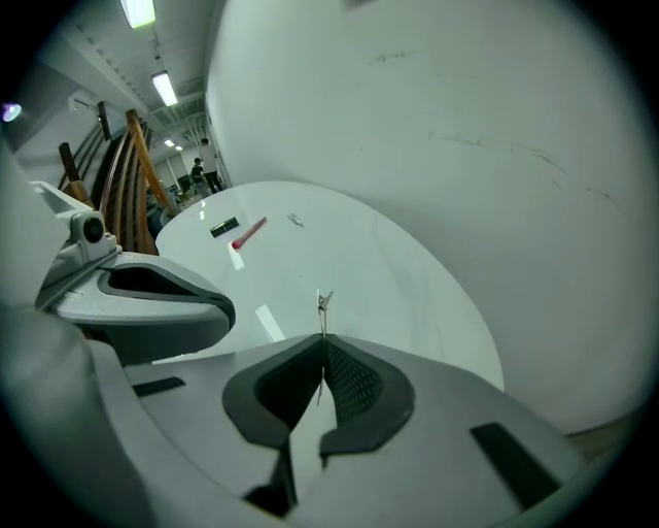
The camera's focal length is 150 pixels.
**distance from camera to point [209, 320]? No need to be exact.**
~7 centimeters

**Which of point [340, 253] and point [200, 303] is at the front, depth-wise?**
Point [200, 303]

**Taking 30 centimeters as the threshold, is point [331, 144] beyond it from the camera? True or false?**
True

**What distance separates point [426, 217] from the camera? No need to be exact.**
~28 centimeters

**I need the actual distance from point [340, 253] to point [200, 303], not the on-screen one. No need to be exact.**
~20 centimeters

**camera to point [394, 236] distance pls
No need to be exact.**
~26 centimeters

**What's the distance to point [209, 172] from the camera position? No need to be exact.**
~326 centimeters

